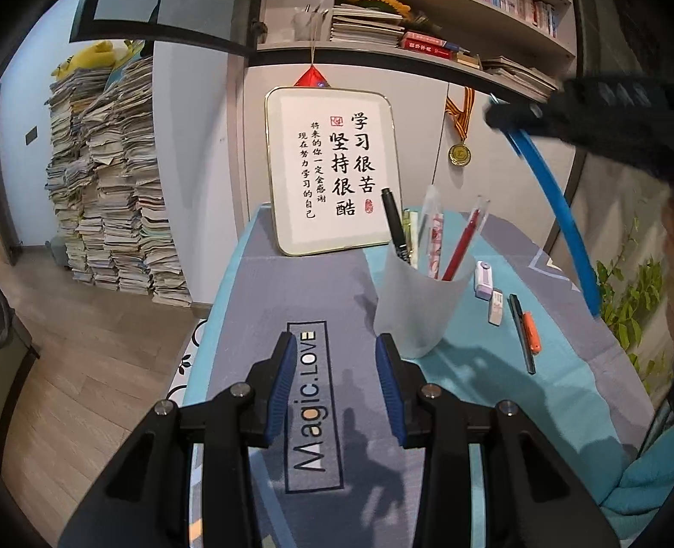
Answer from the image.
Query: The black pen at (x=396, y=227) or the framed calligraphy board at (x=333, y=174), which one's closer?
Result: Out of the framed calligraphy board at (x=333, y=174) and the black pen at (x=396, y=227), closest to the camera is the black pen.
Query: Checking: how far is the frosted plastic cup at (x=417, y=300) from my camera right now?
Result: The frosted plastic cup at (x=417, y=300) appears at a camera distance of 192 mm.
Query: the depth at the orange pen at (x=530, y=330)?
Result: The photo places the orange pen at (x=530, y=330) at a depth of 245 mm.
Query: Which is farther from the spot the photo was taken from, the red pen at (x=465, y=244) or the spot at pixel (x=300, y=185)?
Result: Comparing the red pen at (x=465, y=244) with the spot at pixel (x=300, y=185), the object at greater depth is the spot at pixel (x=300, y=185).
